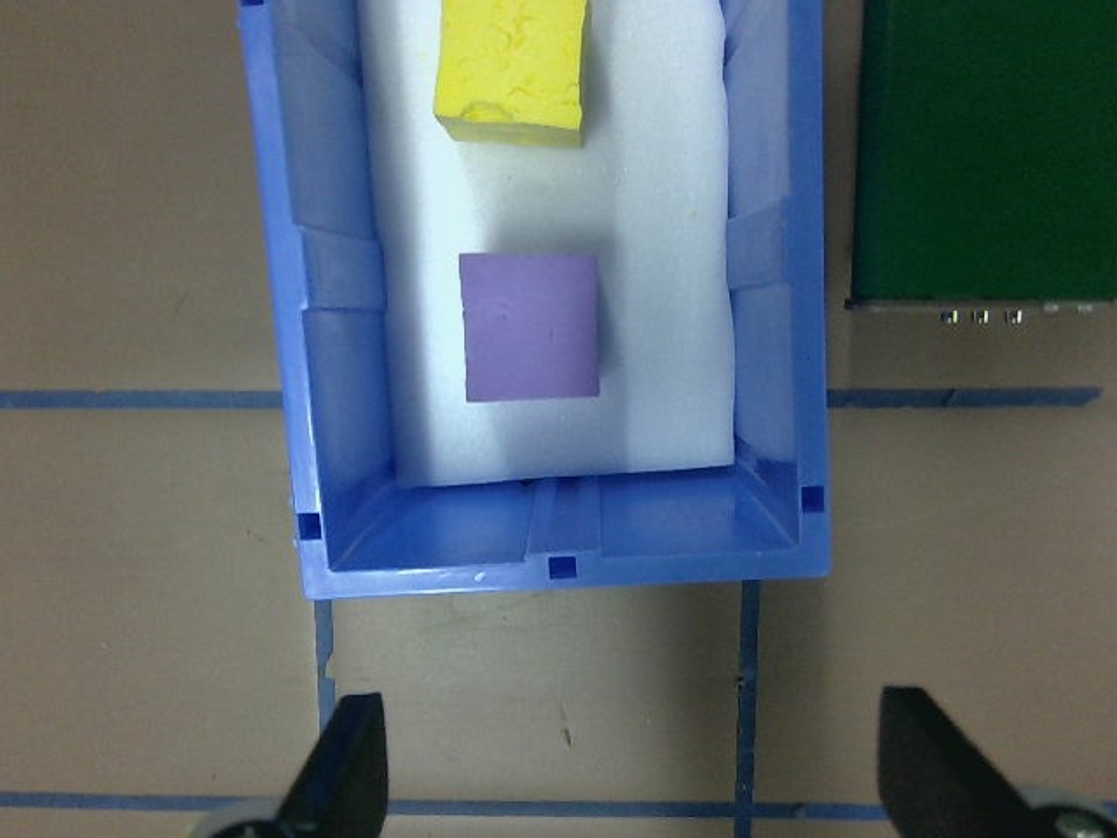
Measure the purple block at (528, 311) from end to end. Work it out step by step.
Real size ≈ 6.0 cm
Endpoints: (527, 255), (531, 398)
Apparent size = √((531 − 527)² + (398 − 255)²) = 143 px
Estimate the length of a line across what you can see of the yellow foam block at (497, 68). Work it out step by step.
Real size ≈ 5.6 cm
Endpoints: (440, 66), (580, 73)
Apparent size = √((580 − 440)² + (73 − 66)²) = 140 px
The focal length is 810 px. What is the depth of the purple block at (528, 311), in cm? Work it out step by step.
Distance from the camera = focal length × real size ÷ apparent size = 810 × 6.0 ÷ 143 = 34.0 cm
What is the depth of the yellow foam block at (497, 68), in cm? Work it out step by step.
Distance from the camera = focal length × real size ÷ apparent size = 810 × 5.6 ÷ 140 = 32.4 cm
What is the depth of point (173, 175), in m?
0.426
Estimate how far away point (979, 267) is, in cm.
35.2
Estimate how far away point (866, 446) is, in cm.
43.5
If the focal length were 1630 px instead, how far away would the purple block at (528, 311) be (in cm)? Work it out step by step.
Distance from the camera = focal length × real size ÷ apparent size = 1630 × 6.0 ÷ 143 = 68.4 cm
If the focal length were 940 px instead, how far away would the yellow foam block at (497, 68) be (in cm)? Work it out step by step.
Distance from the camera = focal length × real size ÷ apparent size = 940 × 5.6 ÷ 140 = 37.6 cm
